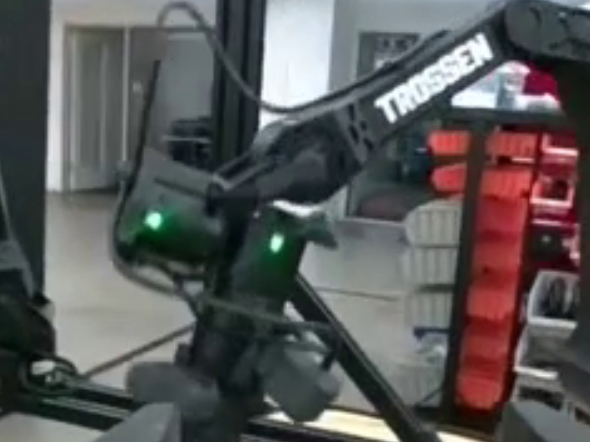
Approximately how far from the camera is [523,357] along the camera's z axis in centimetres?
233.8

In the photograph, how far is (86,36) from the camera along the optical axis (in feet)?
17.076

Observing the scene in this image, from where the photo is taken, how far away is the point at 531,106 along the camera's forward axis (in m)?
2.455

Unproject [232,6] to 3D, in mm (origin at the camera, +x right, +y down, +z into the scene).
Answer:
(-55, -184, 711)

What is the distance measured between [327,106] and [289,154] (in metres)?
0.044

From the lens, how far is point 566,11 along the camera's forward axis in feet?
1.961

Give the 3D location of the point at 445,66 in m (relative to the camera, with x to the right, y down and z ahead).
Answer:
(0.105, -0.107, 0.582)

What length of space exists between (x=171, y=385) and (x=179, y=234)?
0.100 m

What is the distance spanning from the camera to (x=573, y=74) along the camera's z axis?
0.624 meters

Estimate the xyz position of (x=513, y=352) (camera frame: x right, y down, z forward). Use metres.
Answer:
(0.702, 0.429, 2.600)

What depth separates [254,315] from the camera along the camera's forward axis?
537 millimetres

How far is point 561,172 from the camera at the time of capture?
234.5cm

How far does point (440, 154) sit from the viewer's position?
9.571 ft

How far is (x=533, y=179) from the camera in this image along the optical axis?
247.5cm

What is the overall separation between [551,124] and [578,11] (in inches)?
71.87

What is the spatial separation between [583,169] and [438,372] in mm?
2391
